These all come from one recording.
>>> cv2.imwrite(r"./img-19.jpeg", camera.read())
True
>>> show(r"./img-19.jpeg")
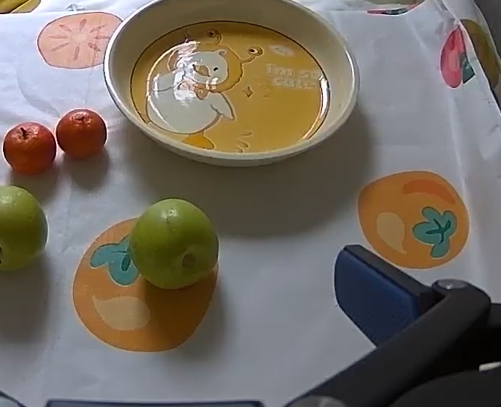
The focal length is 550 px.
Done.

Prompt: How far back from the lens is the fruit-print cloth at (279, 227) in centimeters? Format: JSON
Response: {"estimate_cm": 38.8}

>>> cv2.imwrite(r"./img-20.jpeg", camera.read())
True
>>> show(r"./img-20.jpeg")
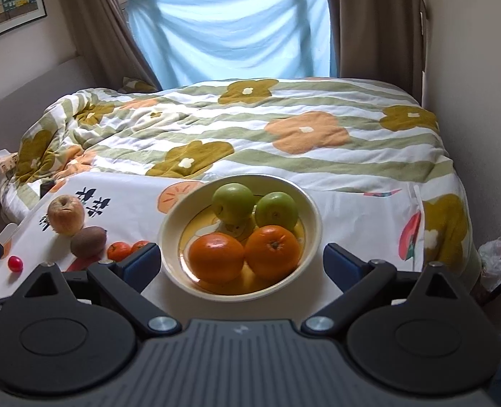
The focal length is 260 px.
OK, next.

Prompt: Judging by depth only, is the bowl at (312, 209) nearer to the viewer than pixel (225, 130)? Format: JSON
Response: {"estimate": true}

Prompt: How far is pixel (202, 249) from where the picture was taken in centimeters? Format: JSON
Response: {"estimate_cm": 28.1}

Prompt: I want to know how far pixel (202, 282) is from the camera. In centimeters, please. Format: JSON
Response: {"estimate_cm": 30.0}

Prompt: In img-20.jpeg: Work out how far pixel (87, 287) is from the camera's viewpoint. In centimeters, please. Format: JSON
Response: {"estimate_cm": 7.7}

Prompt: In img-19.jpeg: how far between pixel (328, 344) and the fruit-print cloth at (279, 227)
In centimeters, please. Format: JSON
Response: {"estimate_cm": 9.1}

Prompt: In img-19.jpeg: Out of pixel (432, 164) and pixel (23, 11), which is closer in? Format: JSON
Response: {"estimate": "pixel (432, 164)"}

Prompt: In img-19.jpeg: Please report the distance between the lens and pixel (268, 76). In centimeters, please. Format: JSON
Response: {"estimate_cm": 46.2}

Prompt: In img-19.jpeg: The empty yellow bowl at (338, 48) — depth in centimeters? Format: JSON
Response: {"estimate_cm": 45.6}

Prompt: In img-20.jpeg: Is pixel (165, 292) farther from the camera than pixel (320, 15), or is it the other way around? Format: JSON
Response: {"estimate": "pixel (320, 15)"}

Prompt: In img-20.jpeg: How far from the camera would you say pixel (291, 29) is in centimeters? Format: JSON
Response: {"estimate_cm": 131.4}

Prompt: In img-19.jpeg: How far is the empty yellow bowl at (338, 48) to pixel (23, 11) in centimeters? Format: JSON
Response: {"estimate_cm": 53.7}

